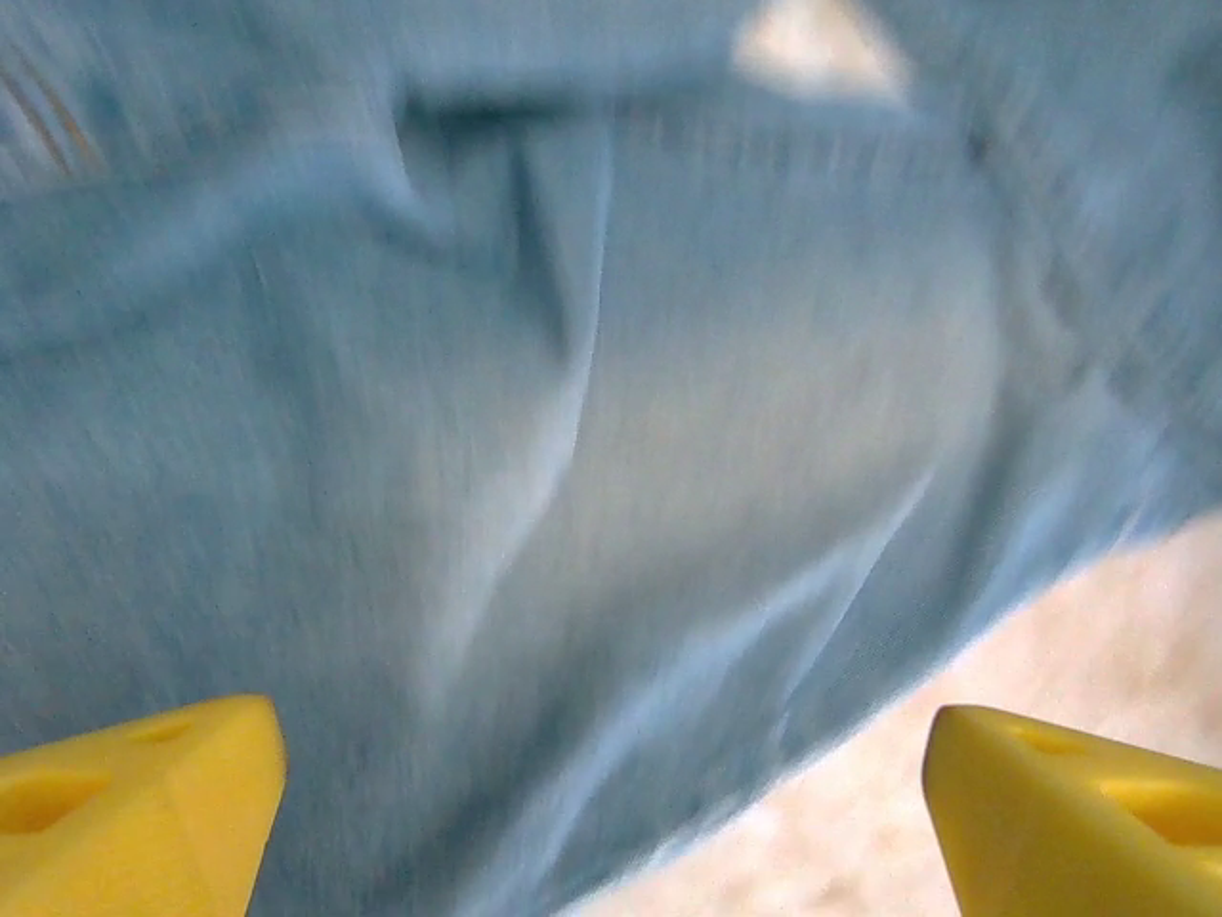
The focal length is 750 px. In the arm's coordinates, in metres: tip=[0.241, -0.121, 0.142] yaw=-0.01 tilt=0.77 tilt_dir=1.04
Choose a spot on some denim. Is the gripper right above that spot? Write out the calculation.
Denim: pixel (527, 396)
Going straight down, the gripper lands at: (400, 669)
Error right in the image ≈ 0.034 m
Error up in the image ≈ 0.081 m
Image right, in the arm's axes = (cos(yaw), sin(yaw)) = (cos(-0.01), sin(-0.01)) = (1.000, -0.010)
Image up, in the arm's axes = (-sin(yaw), cos(yaw)) = (0.010, 1.000)
Move = error right × image right + error up × image up = 0.034 × (1.000, -0.010) + 0.081 × (0.010, 1.000) = (0.035, 0.081) m
Goal = tip + move = (0.241, -0.121) + (0.035, 0.081) = (0.276, -0.040) m
Distance to move = √(0.035² + 0.081²) = 0.088 m
Lined up (within 0.02 m)? 0.088 ≥ 0.02, so no
